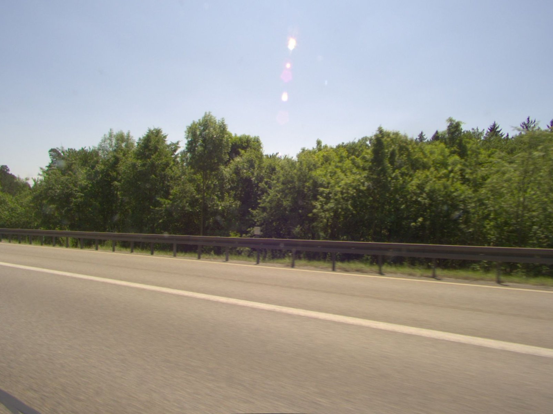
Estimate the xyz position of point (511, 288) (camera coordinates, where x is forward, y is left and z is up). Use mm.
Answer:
(7023, -4811, -1605)

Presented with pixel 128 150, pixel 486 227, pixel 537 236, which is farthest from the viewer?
pixel 128 150

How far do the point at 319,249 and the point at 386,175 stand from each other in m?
7.07

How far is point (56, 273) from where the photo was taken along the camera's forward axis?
337 inches

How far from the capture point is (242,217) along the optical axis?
21699 mm

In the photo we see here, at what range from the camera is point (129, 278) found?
7900 mm

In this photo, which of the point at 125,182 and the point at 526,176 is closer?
the point at 526,176

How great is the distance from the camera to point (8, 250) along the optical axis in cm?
1452

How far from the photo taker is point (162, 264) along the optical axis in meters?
10.3

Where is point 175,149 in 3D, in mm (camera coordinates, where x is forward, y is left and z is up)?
(26219, 7868, 4300)

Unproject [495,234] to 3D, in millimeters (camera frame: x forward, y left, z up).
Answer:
(16501, -10555, -1259)

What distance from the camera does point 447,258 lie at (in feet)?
26.3

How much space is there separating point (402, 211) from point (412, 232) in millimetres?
1223

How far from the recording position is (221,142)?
21.3m

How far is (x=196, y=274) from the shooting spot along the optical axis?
332 inches

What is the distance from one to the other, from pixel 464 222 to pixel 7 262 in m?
17.9

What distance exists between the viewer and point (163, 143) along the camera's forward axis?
81.7 feet

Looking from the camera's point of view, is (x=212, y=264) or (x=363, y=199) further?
(x=363, y=199)

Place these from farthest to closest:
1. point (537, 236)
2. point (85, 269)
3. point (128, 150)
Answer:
point (128, 150)
point (537, 236)
point (85, 269)

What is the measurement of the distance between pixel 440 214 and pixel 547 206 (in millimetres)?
3847

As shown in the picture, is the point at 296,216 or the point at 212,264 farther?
the point at 296,216

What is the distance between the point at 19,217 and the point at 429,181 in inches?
1663

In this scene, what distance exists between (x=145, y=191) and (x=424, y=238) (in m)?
18.6
